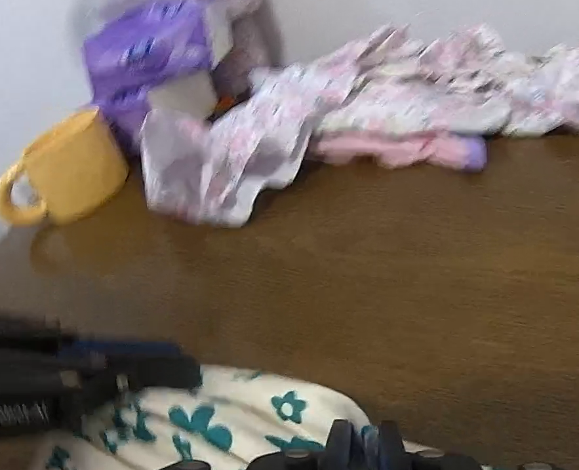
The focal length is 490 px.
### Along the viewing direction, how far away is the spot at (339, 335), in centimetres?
23.0 centimetres

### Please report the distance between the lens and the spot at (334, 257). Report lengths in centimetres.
28.0 centimetres

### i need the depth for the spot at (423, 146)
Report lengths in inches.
13.2 inches

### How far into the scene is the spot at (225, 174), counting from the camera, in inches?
13.2 inches

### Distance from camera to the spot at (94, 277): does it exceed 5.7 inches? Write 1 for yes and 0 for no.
1

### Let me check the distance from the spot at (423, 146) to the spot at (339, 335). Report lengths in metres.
0.169 metres

